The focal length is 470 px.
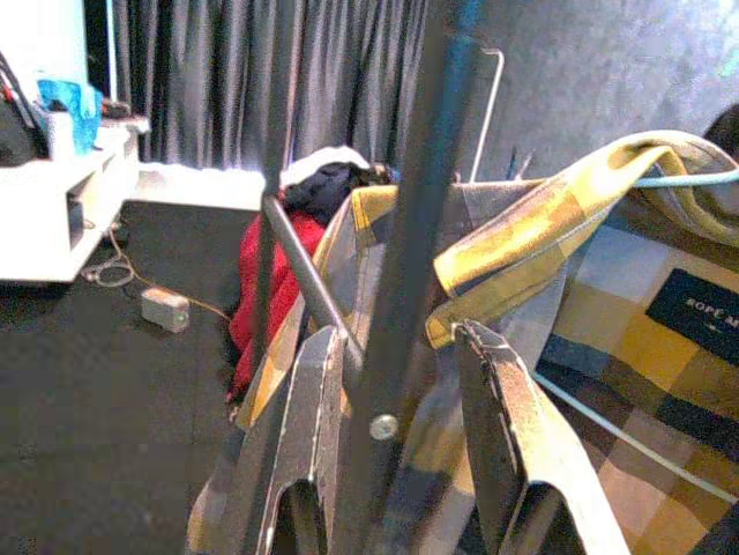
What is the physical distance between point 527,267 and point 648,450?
6.29 inches

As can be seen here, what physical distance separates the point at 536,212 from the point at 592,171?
0.035 meters

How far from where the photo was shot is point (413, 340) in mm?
246

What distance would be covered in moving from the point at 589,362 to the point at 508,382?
278 millimetres

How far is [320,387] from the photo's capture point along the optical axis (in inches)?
3.30

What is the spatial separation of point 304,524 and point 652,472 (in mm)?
321

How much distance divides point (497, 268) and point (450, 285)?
0.028m

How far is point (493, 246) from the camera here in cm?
27.3

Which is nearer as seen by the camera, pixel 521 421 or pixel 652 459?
pixel 521 421

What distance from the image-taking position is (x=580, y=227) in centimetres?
24.7

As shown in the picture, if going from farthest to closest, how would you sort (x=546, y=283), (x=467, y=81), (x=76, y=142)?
(x=76, y=142) → (x=546, y=283) → (x=467, y=81)

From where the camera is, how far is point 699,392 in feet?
0.975

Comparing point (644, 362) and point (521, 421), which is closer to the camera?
point (521, 421)

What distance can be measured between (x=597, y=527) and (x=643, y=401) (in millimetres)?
297

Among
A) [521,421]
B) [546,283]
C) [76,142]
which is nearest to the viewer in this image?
[521,421]

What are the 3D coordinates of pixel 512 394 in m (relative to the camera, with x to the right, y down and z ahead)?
(0.023, 0.019, 0.080)

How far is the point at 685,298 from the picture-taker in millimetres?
292

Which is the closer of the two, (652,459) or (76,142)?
(652,459)

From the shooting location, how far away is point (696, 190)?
24.3 centimetres

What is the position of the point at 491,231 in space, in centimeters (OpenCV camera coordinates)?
(6.7, -2.9, 28.0)

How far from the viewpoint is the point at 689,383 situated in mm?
299

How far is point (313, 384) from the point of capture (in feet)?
0.278

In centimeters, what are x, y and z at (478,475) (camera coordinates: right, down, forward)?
(1.8, 3.6, 8.7)
